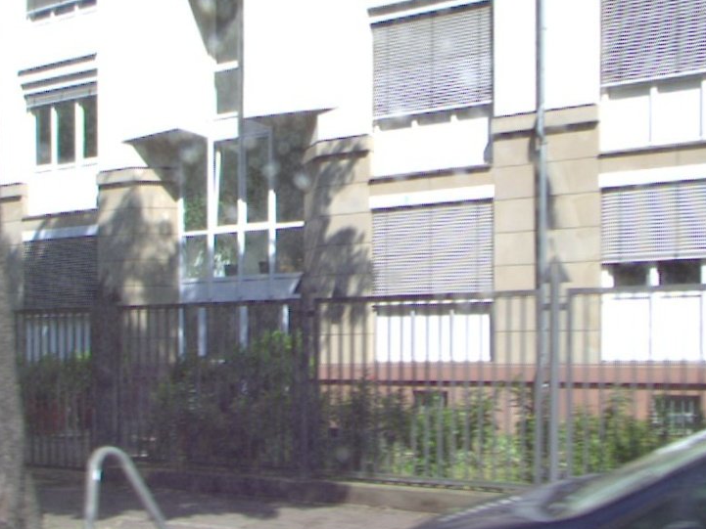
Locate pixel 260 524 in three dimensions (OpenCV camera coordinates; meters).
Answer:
(-0.80, 2.18, 8.19)

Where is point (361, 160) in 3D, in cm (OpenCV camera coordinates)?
(13, -164, 1623)

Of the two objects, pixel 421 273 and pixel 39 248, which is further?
pixel 39 248

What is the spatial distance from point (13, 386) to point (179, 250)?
42.4ft

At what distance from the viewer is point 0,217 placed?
5.94 metres

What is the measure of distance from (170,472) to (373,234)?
22.5 feet

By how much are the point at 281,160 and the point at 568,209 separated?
7.10 m

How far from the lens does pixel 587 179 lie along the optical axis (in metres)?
14.3

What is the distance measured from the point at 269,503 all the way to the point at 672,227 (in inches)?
292

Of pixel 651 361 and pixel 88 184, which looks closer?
pixel 651 361

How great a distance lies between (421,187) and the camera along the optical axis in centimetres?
1564

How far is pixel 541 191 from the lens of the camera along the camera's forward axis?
1447 centimetres

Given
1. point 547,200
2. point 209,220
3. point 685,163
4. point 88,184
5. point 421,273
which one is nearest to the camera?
point 685,163

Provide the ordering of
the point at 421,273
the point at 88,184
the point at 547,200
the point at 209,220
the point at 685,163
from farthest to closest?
1. the point at 88,184
2. the point at 209,220
3. the point at 421,273
4. the point at 547,200
5. the point at 685,163

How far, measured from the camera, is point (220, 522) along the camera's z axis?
8301 millimetres

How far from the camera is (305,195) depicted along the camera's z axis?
20.3 m

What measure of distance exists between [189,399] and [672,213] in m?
7.36

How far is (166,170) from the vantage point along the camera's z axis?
61.7 feet

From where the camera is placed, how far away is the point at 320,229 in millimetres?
16411

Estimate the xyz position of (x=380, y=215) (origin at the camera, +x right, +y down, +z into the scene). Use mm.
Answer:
(431, -753, 16015)

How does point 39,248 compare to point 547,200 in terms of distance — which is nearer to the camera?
point 547,200

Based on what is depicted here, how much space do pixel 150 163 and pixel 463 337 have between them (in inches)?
286

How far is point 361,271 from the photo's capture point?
16.0m
